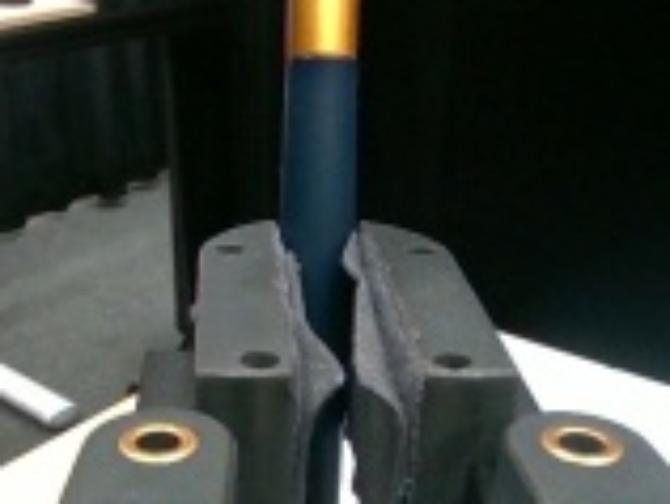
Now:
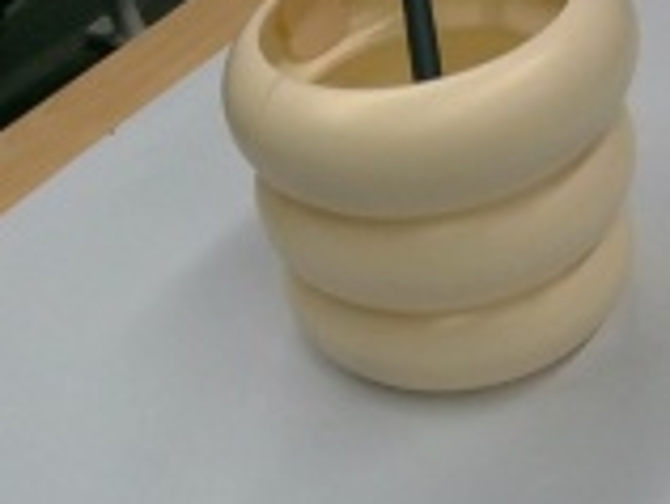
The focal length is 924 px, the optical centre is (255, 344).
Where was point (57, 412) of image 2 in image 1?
out of view
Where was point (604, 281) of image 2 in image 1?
out of view
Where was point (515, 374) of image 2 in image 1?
out of view
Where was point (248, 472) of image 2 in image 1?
out of view
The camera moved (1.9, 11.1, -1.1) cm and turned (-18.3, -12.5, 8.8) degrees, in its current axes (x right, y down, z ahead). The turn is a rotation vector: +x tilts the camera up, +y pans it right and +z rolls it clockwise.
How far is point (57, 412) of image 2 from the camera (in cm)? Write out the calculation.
Match in image 1: out of view, so can't triangulate
Estimated depth ~ 30.7 cm
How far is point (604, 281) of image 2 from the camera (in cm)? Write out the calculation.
Match in image 1: out of view, so can't triangulate
Estimated depth ~ 25.0 cm
